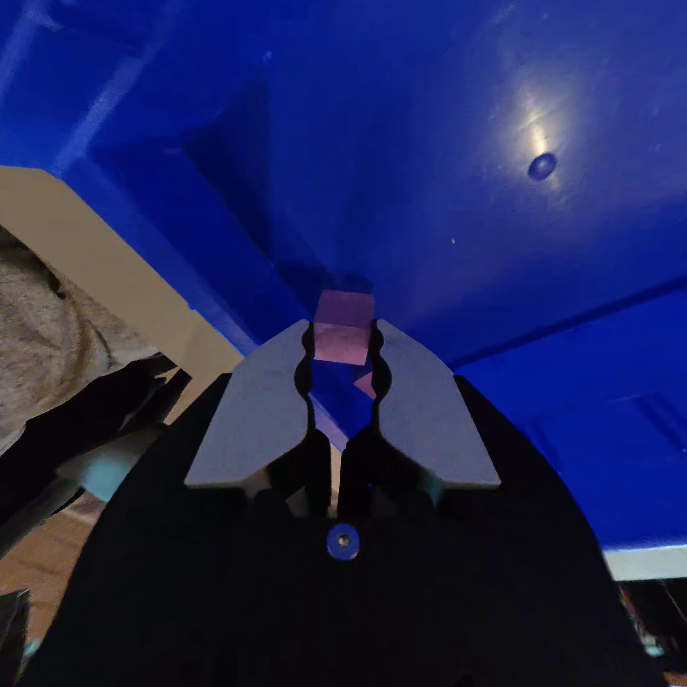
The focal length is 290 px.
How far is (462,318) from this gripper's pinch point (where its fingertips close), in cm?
7.3

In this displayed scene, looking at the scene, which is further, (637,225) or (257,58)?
(637,225)

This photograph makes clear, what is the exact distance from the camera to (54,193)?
152 millimetres

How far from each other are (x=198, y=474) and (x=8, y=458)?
54.9 cm

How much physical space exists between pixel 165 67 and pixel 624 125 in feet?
0.535

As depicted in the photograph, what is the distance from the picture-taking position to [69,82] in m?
0.072

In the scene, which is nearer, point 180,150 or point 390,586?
point 390,586

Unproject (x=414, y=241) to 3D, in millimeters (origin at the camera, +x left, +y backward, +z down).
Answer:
(-36, -145, -51)

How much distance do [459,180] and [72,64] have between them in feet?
0.427

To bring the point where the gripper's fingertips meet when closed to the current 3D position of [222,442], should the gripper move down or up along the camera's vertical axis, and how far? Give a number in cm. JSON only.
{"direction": "down", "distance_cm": 3.3}

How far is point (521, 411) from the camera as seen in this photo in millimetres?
149

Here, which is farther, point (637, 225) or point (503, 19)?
point (637, 225)

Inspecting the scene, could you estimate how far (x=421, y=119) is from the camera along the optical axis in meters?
0.117

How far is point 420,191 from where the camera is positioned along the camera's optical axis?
13.2 cm

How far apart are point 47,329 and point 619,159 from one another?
0.472 meters

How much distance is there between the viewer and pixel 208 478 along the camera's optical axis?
0.063 m

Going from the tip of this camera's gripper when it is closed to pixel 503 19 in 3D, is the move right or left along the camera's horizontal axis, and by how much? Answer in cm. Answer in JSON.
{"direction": "right", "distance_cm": 5.5}

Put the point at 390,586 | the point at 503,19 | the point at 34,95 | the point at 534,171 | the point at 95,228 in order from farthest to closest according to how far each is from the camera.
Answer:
the point at 95,228
the point at 534,171
the point at 503,19
the point at 34,95
the point at 390,586

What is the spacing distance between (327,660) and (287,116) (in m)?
0.161

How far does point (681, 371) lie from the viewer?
123 millimetres

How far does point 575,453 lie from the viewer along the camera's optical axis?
125 millimetres

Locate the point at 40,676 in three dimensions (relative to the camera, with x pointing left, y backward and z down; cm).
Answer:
(4.1, -3.9, 4.5)

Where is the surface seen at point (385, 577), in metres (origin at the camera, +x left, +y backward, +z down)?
(-0.007, -0.046, 0.037)

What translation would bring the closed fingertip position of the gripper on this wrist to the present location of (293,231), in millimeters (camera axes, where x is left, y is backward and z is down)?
(26, -4, -49)

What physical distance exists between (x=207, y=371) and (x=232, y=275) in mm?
114

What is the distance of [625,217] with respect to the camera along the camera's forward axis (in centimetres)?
12.9

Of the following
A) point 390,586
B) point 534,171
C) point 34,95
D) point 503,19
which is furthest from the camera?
point 534,171
